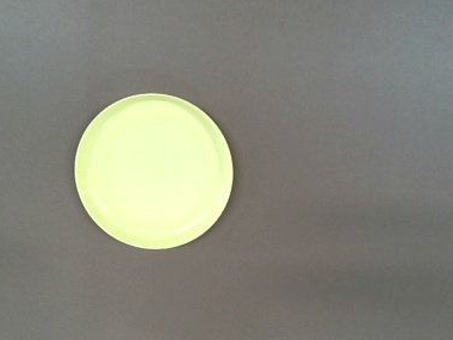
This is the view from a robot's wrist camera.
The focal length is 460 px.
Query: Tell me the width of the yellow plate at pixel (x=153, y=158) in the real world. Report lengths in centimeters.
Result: 18.6 centimeters
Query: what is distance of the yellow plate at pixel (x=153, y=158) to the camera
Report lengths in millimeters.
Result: 549 millimeters
